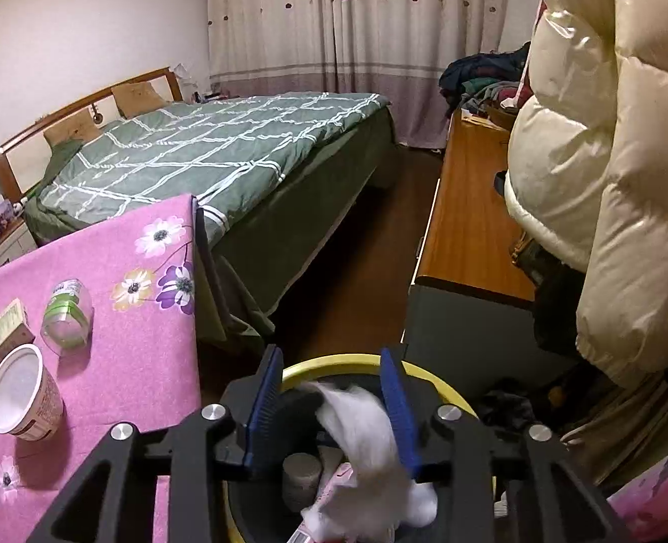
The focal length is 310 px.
- How far into the scene is the yellow-rimmed bin near [328, 364], counting from the camera in mm? Leave out the unit.
= 278
- please estimate depth for the spot at pixel [382, 297]
Measure in mm. Leave out the unit.
= 1347
- How much distance separates the camera from the spot at pixel [499, 152] in mm? Leave out the unit.
= 1059
- Of the spot at pixel [301, 238] and the spot at pixel [241, 456], which lies nearer to the camera?
= spot at pixel [241, 456]
- Range to the spot at pixel [547, 75] in mm? Leave out the unit.
= 178
